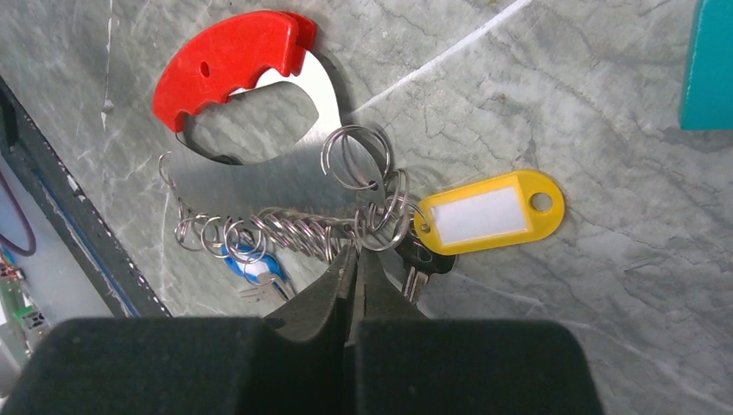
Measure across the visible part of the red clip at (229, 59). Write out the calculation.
True size ≈ 2.7 cm
Edge pixels: (213, 26), (243, 87)
Size in pixels = √((243 - 213)² + (87 - 26)²) = 68 px
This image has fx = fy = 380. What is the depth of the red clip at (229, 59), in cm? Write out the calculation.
Depth = focal length · true size / size in pixels = 380 · 2.7 / 68 = 15.1 cm
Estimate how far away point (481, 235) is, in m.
0.121
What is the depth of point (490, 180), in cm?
11.4
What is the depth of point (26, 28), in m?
0.290
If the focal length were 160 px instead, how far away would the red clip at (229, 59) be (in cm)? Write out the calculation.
Depth = focal length · true size / size in pixels = 160 · 2.7 / 68 = 6.4 cm
